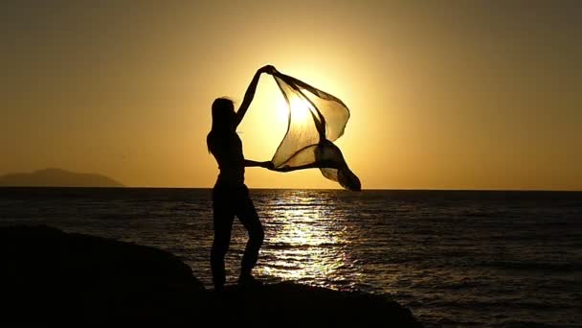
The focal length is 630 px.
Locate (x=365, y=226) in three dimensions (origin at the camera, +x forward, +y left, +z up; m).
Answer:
(72.88, -8.63, -7.30)

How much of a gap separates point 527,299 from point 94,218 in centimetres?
5573

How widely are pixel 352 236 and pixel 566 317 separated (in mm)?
37554

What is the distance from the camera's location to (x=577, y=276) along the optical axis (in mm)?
31203

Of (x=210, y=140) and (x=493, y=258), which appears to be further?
(x=493, y=258)

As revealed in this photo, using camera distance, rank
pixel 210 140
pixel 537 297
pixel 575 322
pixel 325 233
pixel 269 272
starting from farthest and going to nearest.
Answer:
pixel 325 233 > pixel 269 272 > pixel 537 297 > pixel 575 322 > pixel 210 140

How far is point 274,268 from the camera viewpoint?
109ft

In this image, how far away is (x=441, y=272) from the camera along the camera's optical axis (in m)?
32.5

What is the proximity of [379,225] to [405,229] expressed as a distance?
8.28 m

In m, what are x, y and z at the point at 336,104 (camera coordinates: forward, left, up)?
(9.59, -0.70, 0.92)

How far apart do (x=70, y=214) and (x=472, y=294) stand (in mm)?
61881

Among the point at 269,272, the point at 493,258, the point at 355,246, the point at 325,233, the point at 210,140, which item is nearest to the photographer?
the point at 210,140

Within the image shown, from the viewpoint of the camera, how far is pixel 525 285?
93.6 ft

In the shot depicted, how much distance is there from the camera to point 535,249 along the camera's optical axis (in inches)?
1768

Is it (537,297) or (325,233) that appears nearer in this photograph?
(537,297)

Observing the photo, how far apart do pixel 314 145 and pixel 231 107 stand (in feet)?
6.65

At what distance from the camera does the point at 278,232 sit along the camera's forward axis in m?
61.7

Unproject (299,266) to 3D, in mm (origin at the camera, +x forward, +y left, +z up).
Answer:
(35031, -455, -5704)

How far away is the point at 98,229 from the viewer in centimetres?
5497

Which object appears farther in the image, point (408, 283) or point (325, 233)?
point (325, 233)

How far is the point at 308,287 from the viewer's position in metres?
9.60

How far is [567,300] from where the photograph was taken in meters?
24.7

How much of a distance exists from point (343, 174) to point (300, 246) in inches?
1547
